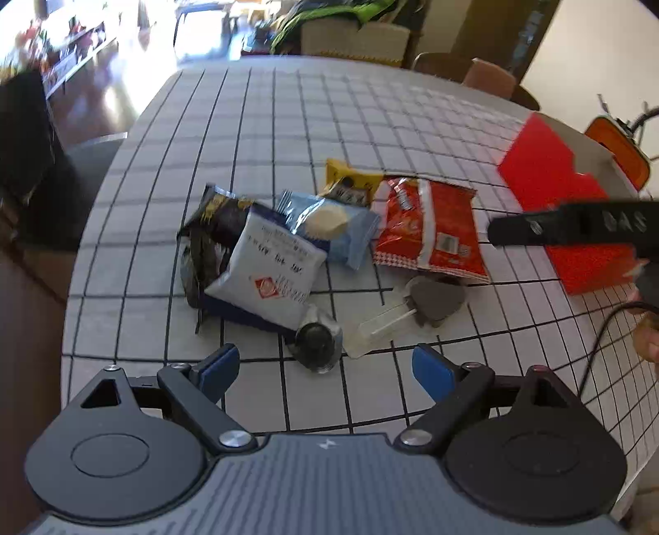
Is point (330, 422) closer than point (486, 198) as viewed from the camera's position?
Yes

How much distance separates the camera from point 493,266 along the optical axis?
0.267 meters

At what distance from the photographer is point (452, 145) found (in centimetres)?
37.5

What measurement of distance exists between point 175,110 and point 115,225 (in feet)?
0.637

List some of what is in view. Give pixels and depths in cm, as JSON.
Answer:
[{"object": "checked tablecloth", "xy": [288, 123], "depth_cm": 33.0}, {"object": "small round dark snack", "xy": [317, 341], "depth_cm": 19.0}, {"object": "yellow packet", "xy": [350, 181], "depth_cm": 24.9}, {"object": "white packet", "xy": [271, 268], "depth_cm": 18.9}, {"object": "light blue biscuit packet", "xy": [329, 226], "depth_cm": 22.8}, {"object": "dark packet", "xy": [214, 217], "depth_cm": 19.9}]

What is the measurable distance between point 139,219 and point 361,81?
407mm

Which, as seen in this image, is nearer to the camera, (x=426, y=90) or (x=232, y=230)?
(x=232, y=230)

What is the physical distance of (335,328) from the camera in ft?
0.660

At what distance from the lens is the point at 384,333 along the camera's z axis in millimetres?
212

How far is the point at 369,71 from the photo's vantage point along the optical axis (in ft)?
1.543

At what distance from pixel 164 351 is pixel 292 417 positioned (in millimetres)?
93

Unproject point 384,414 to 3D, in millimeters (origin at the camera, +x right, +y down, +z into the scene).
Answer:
(38, 91, 182)

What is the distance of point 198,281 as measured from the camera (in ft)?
0.566

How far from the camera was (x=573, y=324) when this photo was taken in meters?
0.249

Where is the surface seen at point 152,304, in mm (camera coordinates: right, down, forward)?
(-122, 22, 192)

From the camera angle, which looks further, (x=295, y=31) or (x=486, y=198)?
(x=295, y=31)

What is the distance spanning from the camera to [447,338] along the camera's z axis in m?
0.219

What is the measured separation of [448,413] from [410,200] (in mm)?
207
